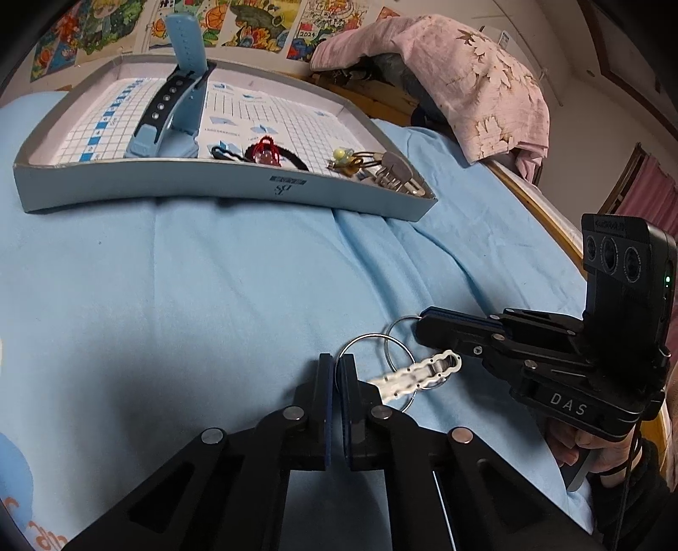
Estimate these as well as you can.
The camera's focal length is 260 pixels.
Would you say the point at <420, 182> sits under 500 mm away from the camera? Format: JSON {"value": true}
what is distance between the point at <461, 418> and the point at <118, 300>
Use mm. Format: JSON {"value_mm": 177}
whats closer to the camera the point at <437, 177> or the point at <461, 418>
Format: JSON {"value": "point at <461, 418>"}
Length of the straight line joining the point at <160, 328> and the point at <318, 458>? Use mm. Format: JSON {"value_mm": 79}
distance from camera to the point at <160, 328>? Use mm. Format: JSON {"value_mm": 90}
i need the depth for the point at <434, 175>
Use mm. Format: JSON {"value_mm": 292}
